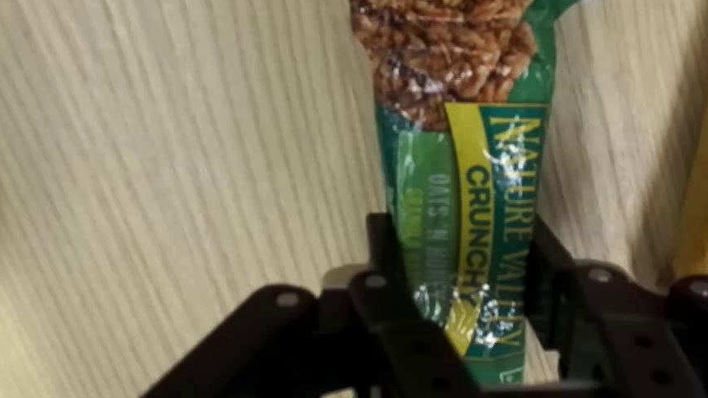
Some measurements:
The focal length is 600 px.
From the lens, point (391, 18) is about 14 centimeters away.
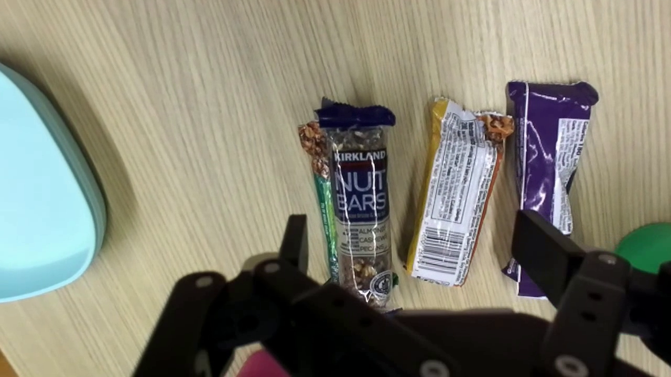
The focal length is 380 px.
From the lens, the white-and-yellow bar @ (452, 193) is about 24 centimeters away.
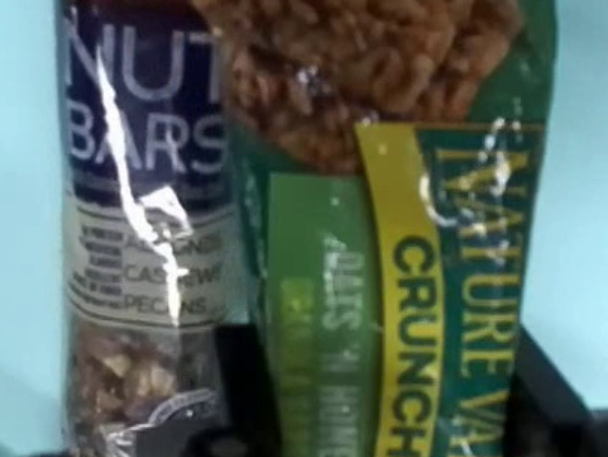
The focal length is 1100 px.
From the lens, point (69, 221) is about 18 centimeters away.
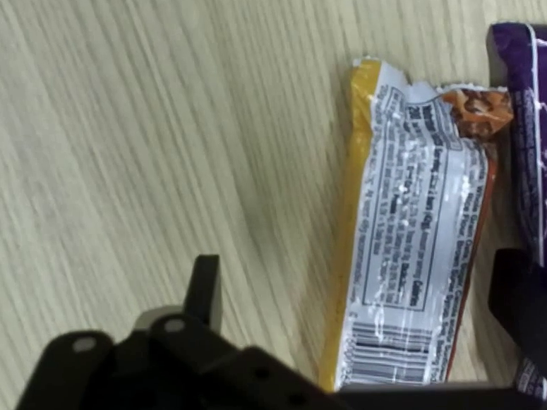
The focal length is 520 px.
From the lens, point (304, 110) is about 17 centimeters away.
